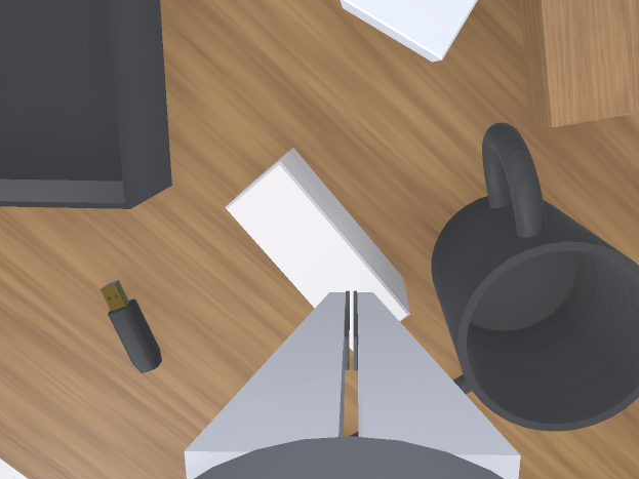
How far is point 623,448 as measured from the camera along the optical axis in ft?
0.967

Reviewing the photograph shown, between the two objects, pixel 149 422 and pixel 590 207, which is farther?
pixel 149 422

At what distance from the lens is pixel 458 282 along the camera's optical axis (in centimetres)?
21.2

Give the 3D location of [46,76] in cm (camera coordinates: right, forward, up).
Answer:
(-12.1, 26.3, 7.2)

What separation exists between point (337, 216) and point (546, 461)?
0.174m

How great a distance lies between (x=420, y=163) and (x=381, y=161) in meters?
0.018

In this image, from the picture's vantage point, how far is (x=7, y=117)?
0.883ft

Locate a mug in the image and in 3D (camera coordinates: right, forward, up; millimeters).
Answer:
(547, 308), at (107, 273, -32)

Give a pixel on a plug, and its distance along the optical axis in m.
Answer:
[131, 328], 0.282 m

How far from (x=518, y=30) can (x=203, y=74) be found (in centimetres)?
13.7

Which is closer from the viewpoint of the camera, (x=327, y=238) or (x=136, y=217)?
(x=327, y=238)

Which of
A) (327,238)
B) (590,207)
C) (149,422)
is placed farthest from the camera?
(149,422)

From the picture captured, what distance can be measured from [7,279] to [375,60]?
0.208 metres

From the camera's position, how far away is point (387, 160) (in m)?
0.264

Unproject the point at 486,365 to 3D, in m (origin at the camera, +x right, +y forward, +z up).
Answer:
(0.067, 0.235, -0.051)

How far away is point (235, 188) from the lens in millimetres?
273

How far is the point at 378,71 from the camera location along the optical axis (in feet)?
0.834

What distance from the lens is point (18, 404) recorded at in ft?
1.028

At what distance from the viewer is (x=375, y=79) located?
0.255 metres

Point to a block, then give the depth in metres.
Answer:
[315,237], 0.229 metres
